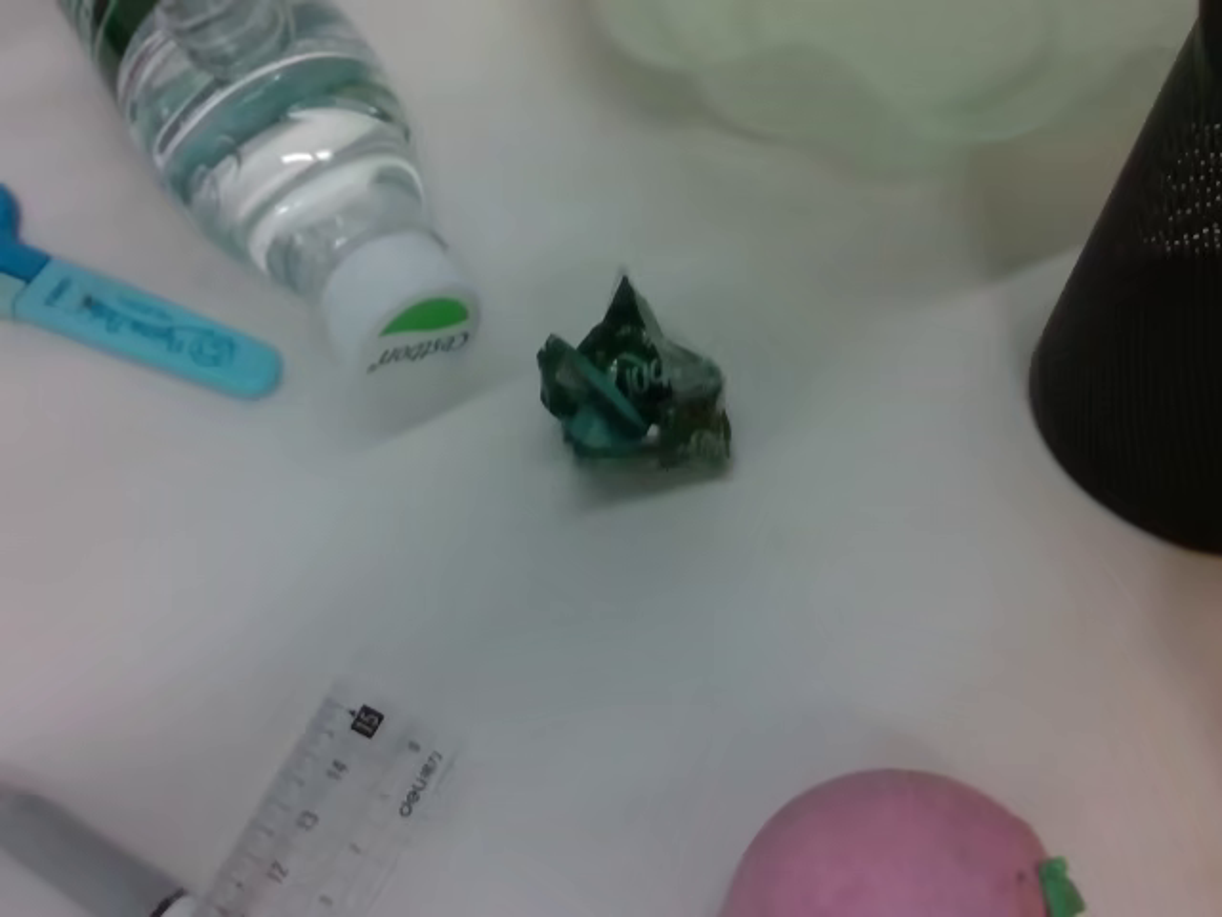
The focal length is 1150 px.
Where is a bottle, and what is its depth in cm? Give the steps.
Position in the image: (264, 115)
Edges: (193, 218), (399, 105)
Apparent span = √((399 - 193)² + (218 - 105)²) = 235 px
Actual span ≈ 5.4 cm
Depth = focal length · actual span / apparent span = 1150 · 5.4 / 235 = 26.4 cm
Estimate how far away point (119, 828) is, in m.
0.227
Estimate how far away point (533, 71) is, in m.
0.333
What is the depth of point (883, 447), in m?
0.267
